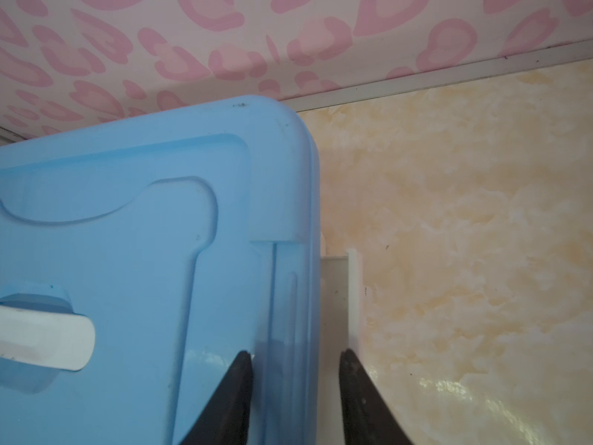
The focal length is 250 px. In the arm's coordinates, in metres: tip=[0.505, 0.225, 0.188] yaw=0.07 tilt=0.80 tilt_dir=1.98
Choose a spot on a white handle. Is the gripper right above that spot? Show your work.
White handle: at (36, 337)
Going straight down, the gripper lands at: (292, 366)
Error right in the image ~ -0.143 m
Error up in the image ~ 0.005 m
Image right, in the arm's axes = (cos(yaw), sin(yaw)) = (cos(0.07), sin(0.07)) = (0.998, 0.070)
Image up, in the arm's axes = (-sin(yaw), cos(yaw)) = (-0.070, 0.998)
Move = error right * image right + error up * image up = -0.143 * (0.998, 0.070) + 0.005 * (-0.070, 0.998) = (-0.143, -0.005) m
Goal = tip + move = (0.505, 0.225) + (-0.143, -0.005) = (0.362, 0.220) m
Length of the move = sqrt((-0.143)**2 + (-0.005)**2) = 0.143 m
Lined up (within 0.02 m)? 0.143 >= 0.02, so no
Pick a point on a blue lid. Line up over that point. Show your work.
Blue lid: at (145, 223)
Going straight down, the gripper lands at: (292, 366)
Error right in the image ~ -0.080 m
Error up in the image ~ 0.059 m
Image right, in the arm's axes = (cos(yaw), sin(yaw)) = (cos(0.07), sin(0.07)) = (0.998, 0.070)
Image up, in the arm's axes = (-sin(yaw), cos(yaw)) = (-0.070, 0.998)
Move = error right * image right + error up * image up = -0.080 * (0.998, 0.070) + 0.059 * (-0.070, 0.998) = (-0.084, 0.053) m
Goal = tip + move = (0.505, 0.225) + (-0.084, 0.053) = (0.421, 0.278) m
Length of the move = sqrt((-0.084)**2 + 0.053**2) = 0.099 m
Lined up before moving (within 0.02 m)? 0.099 >= 0.02, so no
